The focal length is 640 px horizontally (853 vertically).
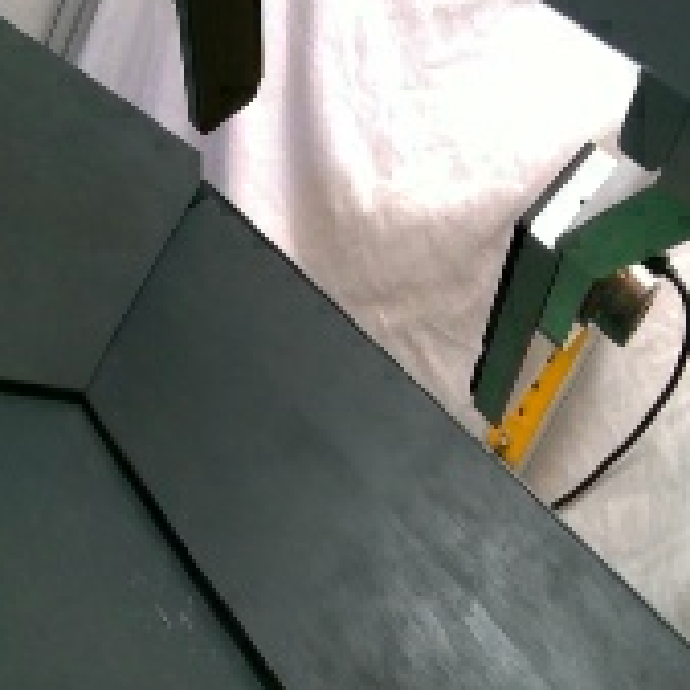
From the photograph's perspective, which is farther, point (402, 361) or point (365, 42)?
point (365, 42)

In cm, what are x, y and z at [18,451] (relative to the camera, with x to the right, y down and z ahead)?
(-21.0, 5.1, 39.7)

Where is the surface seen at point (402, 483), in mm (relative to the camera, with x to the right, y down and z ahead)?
(40, 74, 455)

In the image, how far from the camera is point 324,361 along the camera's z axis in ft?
1.683

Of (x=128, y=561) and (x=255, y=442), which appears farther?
(x=255, y=442)

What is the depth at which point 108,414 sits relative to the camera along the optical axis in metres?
0.480

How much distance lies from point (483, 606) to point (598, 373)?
0.731 feet

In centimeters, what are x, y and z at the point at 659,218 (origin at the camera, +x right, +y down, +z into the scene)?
(4.6, -1.4, 9.7)

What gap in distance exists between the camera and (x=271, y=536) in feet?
1.401

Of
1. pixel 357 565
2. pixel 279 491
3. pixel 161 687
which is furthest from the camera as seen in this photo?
pixel 279 491

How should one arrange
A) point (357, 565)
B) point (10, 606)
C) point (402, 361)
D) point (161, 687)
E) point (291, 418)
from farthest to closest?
point (402, 361)
point (291, 418)
point (357, 565)
point (161, 687)
point (10, 606)

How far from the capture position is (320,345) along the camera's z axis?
52.2 cm

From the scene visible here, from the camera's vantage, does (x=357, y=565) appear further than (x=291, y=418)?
No

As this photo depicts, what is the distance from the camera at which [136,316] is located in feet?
1.752

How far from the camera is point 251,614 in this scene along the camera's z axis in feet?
1.308

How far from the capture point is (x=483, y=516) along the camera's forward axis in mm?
444

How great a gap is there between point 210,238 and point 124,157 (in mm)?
93

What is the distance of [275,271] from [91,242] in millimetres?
156

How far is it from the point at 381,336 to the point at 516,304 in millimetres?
506

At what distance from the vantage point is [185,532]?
0.427 metres

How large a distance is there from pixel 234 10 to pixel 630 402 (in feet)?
1.588

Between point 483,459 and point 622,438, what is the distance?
0.139 meters

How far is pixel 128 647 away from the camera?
1.096ft
